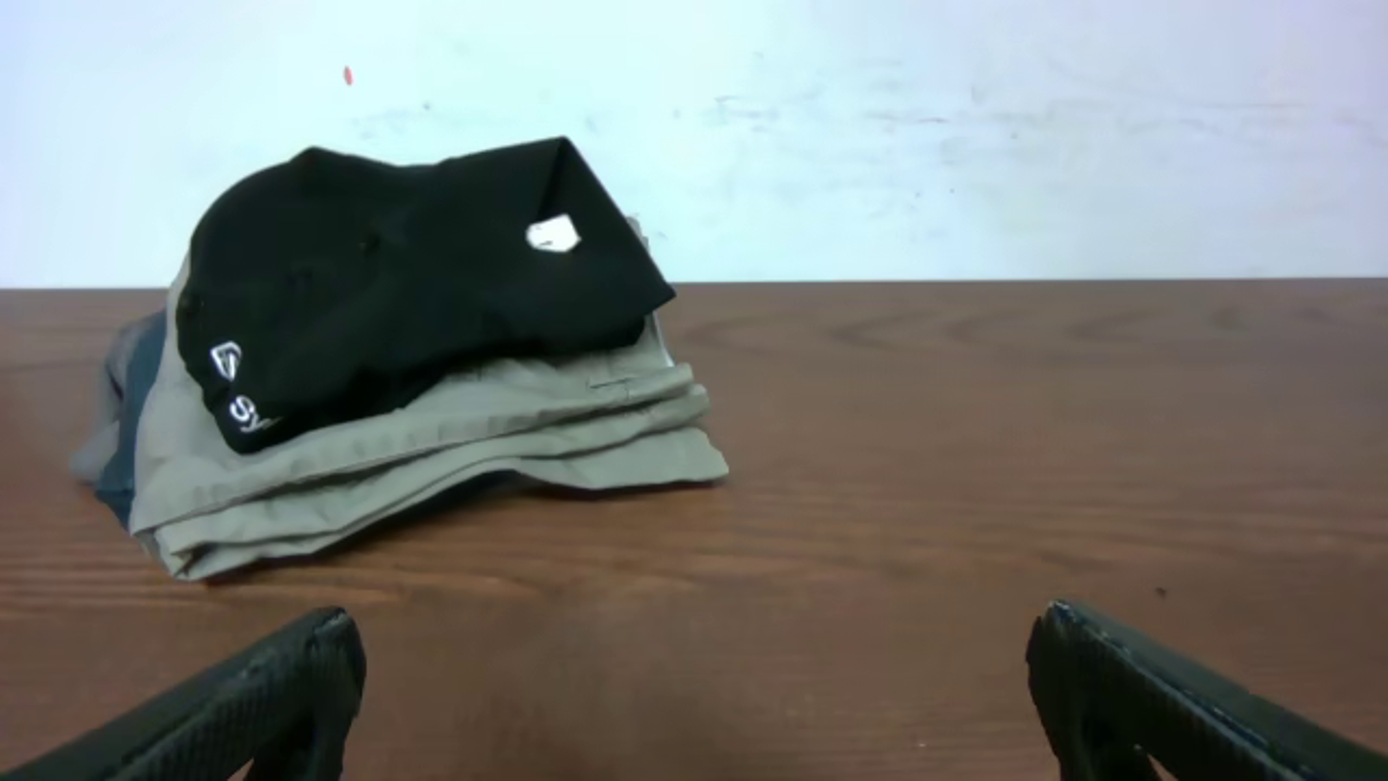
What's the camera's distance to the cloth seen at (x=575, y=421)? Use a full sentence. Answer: The cloth seen at (x=575, y=421) appears at a camera distance of 356 mm.
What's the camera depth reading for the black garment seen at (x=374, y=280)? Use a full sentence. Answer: The estimated depth of the black garment seen at (x=374, y=280) from the camera is 334 mm.
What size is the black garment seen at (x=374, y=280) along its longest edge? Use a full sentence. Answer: The actual length of the black garment seen at (x=374, y=280) is close to 230 mm.
